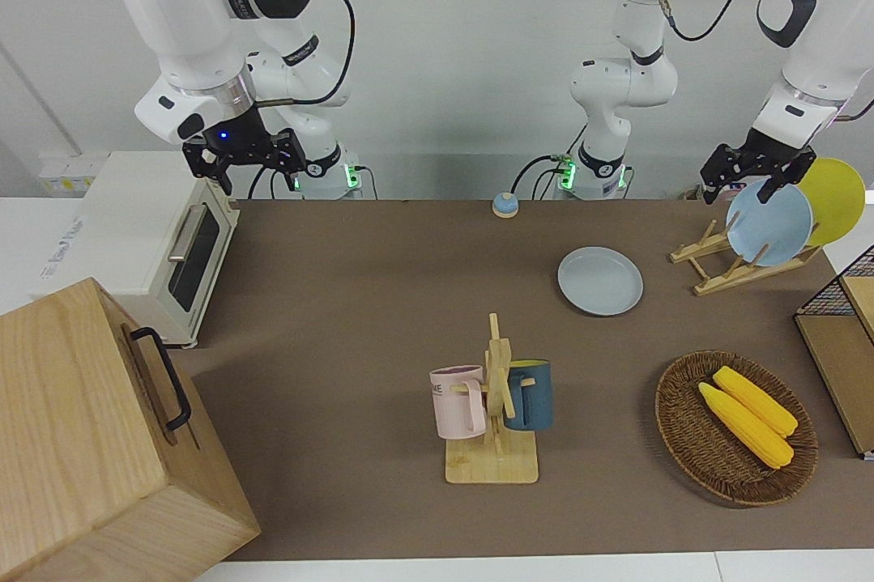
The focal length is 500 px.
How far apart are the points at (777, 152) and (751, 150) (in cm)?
3.4
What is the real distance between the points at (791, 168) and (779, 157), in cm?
10.9
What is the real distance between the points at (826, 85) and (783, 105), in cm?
4.6
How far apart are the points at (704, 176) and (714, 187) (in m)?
0.03
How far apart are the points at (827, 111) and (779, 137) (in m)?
0.06
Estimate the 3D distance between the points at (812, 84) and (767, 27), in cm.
9.8
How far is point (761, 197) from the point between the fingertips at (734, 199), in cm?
4.3
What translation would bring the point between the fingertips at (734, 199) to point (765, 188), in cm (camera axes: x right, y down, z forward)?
4.3, -1.6, -1.3
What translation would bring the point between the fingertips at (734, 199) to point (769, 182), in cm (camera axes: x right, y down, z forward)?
4.4, -2.3, -2.2
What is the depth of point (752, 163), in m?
0.72
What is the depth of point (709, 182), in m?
0.75
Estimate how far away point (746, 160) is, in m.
0.72
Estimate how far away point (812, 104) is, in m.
0.61
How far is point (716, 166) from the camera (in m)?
0.73
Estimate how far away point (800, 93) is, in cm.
60.9
